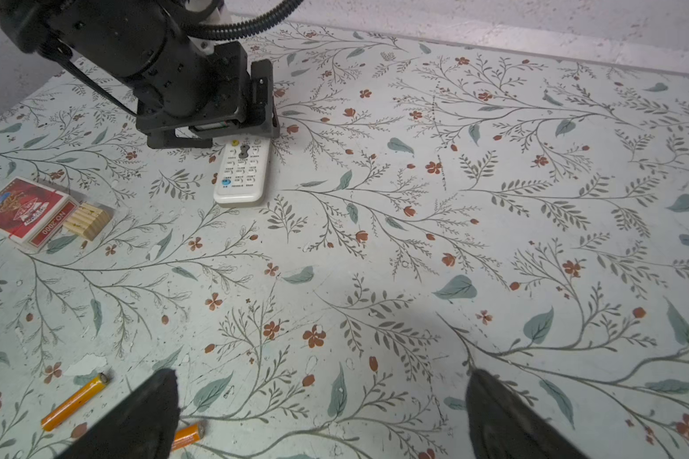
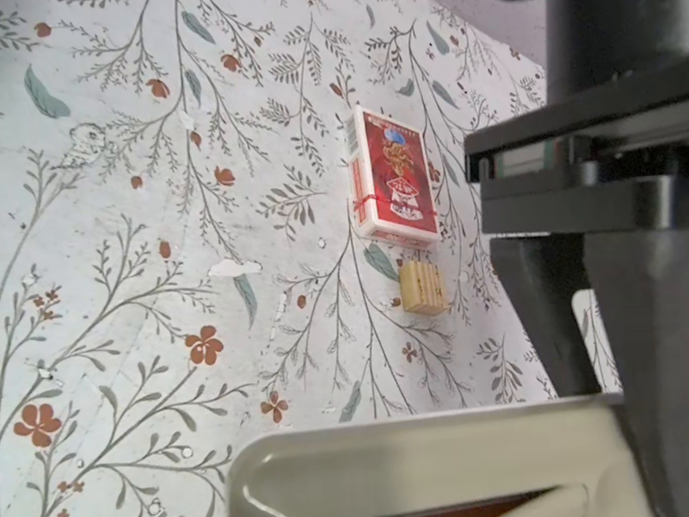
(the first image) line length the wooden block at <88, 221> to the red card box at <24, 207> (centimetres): 7.9
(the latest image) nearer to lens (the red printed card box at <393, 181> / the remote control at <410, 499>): remote control
